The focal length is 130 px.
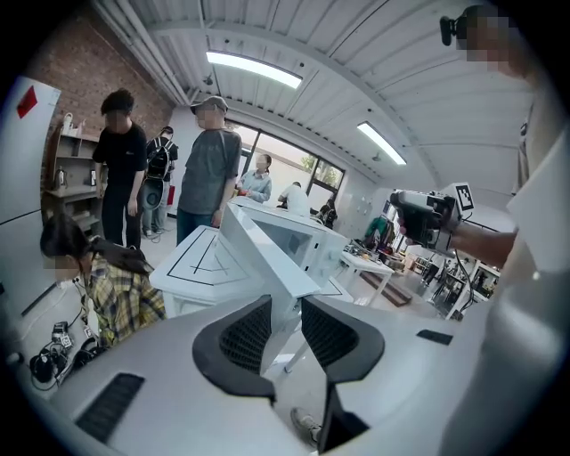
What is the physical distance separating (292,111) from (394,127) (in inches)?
78.04

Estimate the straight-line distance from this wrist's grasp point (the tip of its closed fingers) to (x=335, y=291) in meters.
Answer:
0.596

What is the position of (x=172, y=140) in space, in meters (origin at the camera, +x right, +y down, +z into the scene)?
(-2.610, -2.039, 2.204)

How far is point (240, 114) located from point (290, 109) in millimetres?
1232

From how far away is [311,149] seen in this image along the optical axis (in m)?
3.286

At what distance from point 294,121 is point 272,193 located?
6.238 ft

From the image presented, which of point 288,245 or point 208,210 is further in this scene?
point 208,210

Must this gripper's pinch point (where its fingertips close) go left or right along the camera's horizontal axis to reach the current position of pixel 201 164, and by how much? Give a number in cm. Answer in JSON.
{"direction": "left", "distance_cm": 59.5}

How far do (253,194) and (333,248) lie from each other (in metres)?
1.403

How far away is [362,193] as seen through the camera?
3920 mm

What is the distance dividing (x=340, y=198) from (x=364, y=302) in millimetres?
2761

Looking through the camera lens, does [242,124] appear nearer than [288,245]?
No

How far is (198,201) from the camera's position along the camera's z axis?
0.869 meters

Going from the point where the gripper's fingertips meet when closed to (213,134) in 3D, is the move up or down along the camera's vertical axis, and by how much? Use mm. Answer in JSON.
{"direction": "up", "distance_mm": 724}

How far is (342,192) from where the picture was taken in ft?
12.457

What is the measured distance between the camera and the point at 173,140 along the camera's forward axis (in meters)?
2.213

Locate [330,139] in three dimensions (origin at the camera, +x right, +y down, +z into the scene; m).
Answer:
(1.134, -2.257, 2.934)

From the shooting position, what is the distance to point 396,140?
182.1 cm

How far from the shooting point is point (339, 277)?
2.426 meters

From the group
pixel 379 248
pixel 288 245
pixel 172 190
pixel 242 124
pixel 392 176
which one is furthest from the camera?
pixel 379 248

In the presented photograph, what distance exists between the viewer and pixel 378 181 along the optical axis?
3861 mm

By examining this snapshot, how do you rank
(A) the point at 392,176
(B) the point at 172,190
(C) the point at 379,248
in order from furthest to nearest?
1. (C) the point at 379,248
2. (A) the point at 392,176
3. (B) the point at 172,190

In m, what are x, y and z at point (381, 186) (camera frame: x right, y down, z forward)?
(3.157, -1.391, 3.784)

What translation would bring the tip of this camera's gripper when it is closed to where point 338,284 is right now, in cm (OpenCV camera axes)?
(27.9, 25.0, 55.9)

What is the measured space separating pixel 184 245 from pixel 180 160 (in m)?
3.169

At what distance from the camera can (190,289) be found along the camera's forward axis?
340 mm
